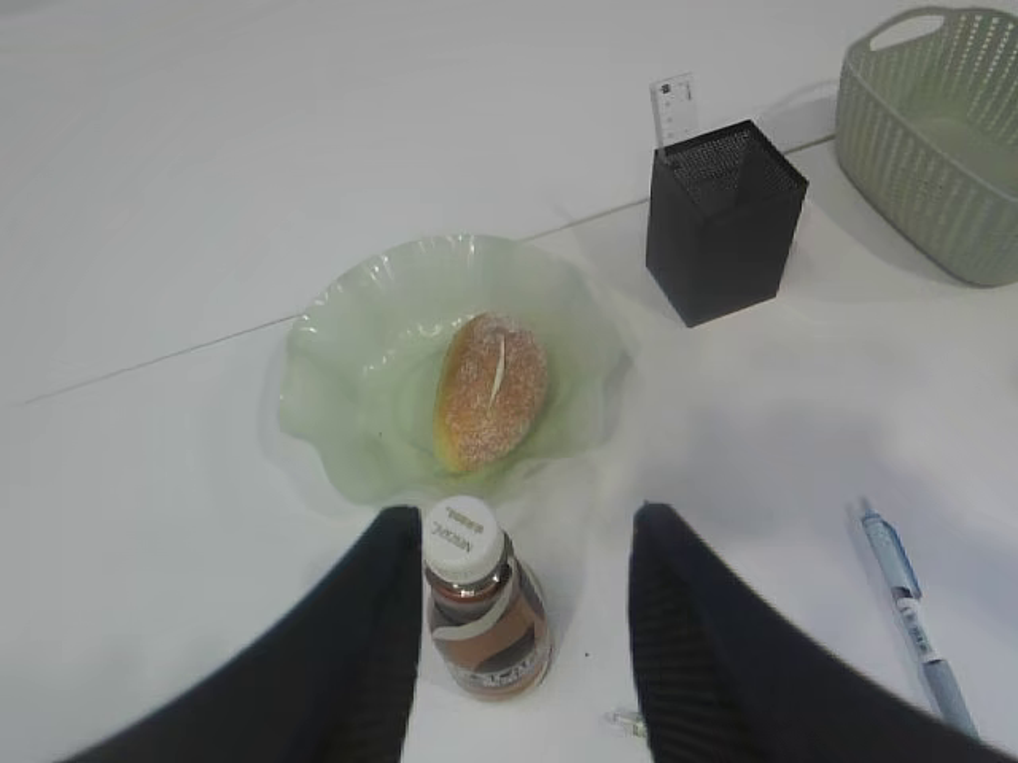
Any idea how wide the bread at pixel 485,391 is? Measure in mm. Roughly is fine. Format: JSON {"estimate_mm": 66}
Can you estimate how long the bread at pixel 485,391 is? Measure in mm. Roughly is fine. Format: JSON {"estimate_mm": 98}
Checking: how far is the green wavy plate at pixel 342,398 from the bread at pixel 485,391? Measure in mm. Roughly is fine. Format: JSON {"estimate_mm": 113}
